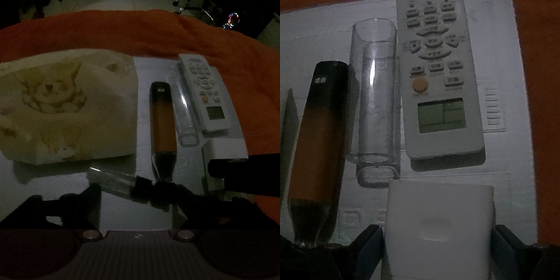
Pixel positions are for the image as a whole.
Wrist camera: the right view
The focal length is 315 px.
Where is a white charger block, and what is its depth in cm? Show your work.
Position in the image: (438, 228)
Opposite edges: (384, 233), (490, 243)
Size in the image = √((490 − 384)² + (243 − 233)²) = 106 px
Actual size ≈ 4.7 cm
Depth = focal length × actual size / size in the image = 315 × 4.7 / 106 = 14.0 cm
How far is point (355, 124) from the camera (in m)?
0.191
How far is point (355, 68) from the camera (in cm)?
19.8
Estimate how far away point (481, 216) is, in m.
0.136
